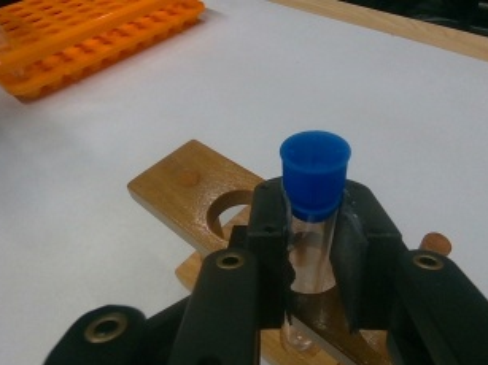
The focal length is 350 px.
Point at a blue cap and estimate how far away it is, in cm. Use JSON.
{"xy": [313, 151], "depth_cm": 7.0}
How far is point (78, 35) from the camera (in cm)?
32.9
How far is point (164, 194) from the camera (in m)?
0.13
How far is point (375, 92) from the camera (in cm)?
31.0
